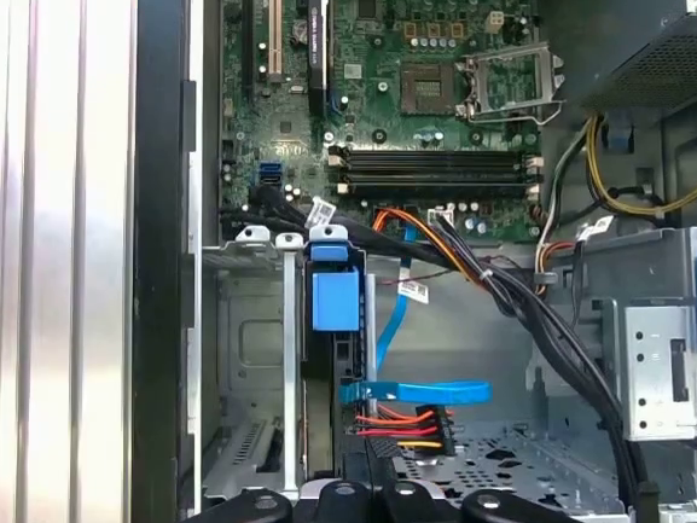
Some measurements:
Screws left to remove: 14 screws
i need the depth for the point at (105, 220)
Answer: 0.366 meters
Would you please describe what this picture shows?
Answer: The picture shows the inside of an open desktop computer case, with a green circuit board at the top, bundles of cables, and metal brackets and bays below.
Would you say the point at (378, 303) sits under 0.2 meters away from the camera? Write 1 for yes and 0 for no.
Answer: 0
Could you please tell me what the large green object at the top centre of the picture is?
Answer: It is a computer's circuit board, or motherboard.
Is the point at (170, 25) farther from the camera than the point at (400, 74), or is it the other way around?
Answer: the point at (400, 74)
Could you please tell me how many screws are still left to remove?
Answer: 14 screws
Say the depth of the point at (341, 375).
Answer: 0.219 meters
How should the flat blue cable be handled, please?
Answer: Gently, by its connector, without sharp bends.
